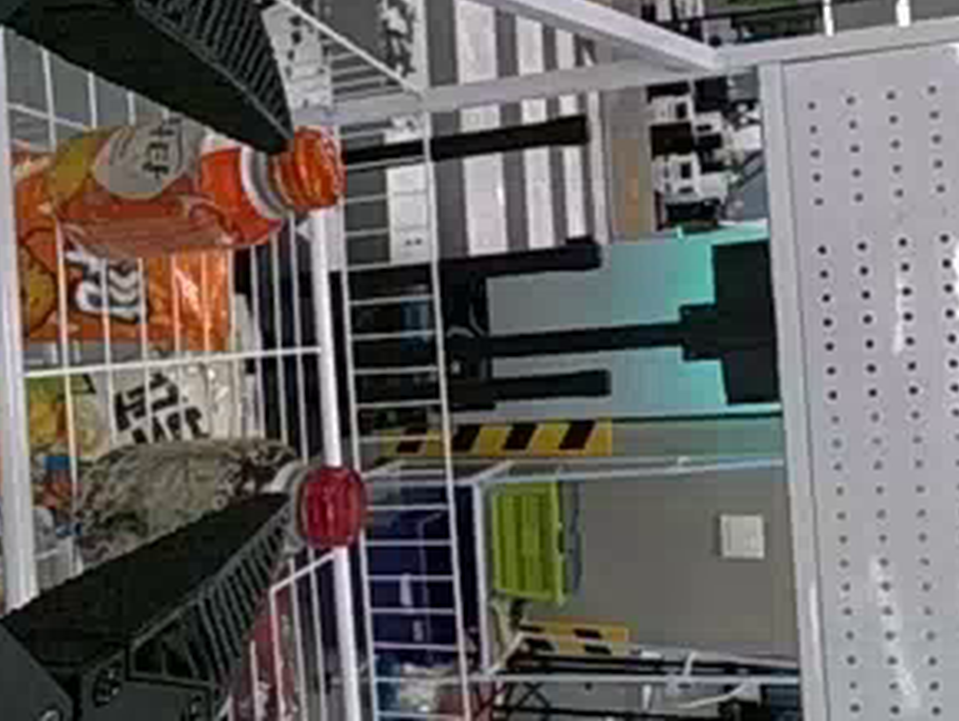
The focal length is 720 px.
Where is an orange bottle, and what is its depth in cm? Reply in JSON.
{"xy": [166, 190], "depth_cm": 32.0}
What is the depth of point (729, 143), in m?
7.48
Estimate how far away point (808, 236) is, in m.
0.48
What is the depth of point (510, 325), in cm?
232.4
